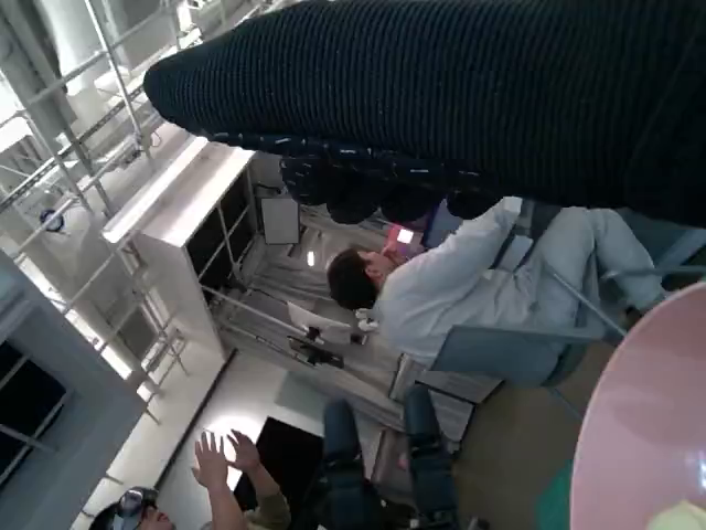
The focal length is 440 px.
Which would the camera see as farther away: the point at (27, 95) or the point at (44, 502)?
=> the point at (44, 502)
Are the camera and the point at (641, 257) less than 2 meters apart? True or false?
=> true
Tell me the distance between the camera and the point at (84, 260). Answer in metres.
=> 2.75 meters
